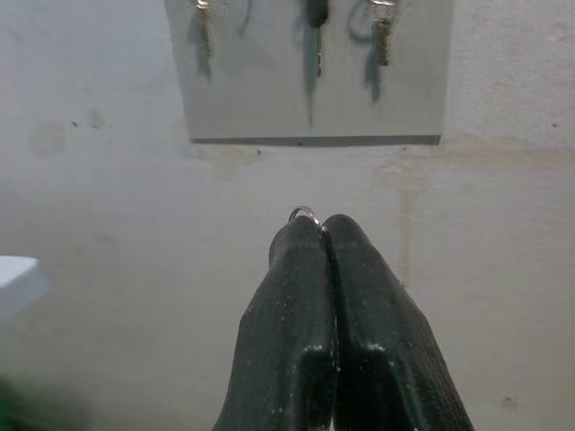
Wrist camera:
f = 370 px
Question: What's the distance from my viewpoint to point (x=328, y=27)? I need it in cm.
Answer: 33 cm

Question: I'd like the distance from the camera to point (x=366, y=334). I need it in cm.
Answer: 6 cm

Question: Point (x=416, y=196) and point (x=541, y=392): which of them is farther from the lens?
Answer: Point (x=541, y=392)

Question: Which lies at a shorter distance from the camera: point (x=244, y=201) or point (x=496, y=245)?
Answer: Point (x=496, y=245)

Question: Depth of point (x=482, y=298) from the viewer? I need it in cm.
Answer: 41 cm

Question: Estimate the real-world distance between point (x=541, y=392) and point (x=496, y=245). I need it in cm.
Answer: 21 cm

